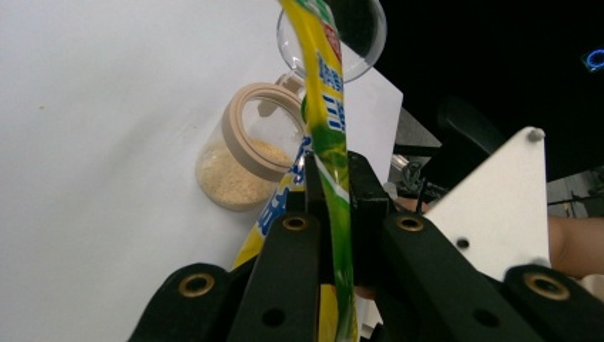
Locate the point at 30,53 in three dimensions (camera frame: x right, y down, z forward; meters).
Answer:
(-0.221, -0.096, 0.250)

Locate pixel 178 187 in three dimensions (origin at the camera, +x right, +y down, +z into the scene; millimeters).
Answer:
(-108, 14, 270)

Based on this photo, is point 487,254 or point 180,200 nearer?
point 487,254

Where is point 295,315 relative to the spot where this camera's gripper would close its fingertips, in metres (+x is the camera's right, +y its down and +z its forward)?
(-0.011, 0.021, -0.062)

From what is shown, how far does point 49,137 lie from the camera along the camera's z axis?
0.233m

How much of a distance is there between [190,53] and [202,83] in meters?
0.039

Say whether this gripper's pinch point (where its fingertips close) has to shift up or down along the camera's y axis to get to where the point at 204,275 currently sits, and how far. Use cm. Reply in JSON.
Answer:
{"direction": "down", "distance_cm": 1.9}

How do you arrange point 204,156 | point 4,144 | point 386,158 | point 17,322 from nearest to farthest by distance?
point 17,322 < point 4,144 < point 204,156 < point 386,158

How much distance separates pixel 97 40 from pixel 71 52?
2.6 centimetres

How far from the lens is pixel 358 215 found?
3.22 inches

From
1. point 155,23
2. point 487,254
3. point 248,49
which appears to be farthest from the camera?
point 248,49

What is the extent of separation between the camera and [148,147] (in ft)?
0.886

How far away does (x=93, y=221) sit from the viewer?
0.226 m

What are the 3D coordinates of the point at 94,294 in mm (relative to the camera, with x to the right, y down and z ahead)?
(-142, 84, 210)

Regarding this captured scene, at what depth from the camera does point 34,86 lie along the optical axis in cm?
24.2

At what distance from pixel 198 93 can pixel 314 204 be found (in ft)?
0.901

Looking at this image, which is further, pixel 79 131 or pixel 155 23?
pixel 155 23

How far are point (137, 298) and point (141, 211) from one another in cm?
6.5

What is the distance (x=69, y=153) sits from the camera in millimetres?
236

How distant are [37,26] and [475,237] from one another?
35.8 cm

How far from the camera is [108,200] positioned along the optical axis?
238 millimetres

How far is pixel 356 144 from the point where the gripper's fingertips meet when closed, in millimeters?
313

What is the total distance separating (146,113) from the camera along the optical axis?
281 millimetres

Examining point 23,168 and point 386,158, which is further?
point 386,158

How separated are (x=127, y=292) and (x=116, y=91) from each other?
172mm

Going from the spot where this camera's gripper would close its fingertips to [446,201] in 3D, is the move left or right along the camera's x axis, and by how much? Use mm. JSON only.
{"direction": "right", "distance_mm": 52}

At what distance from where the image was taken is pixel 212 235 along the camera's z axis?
0.883 ft
